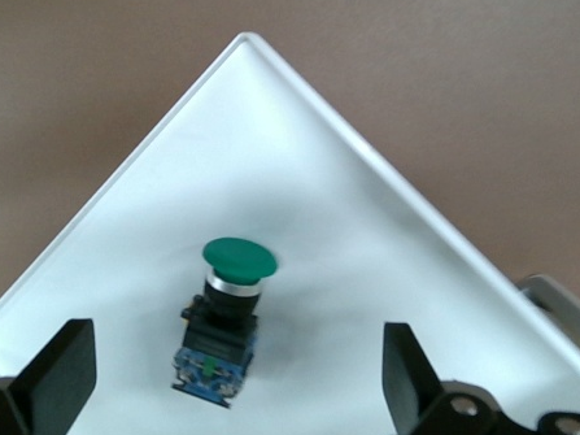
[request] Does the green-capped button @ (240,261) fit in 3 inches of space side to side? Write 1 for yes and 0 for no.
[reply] 1
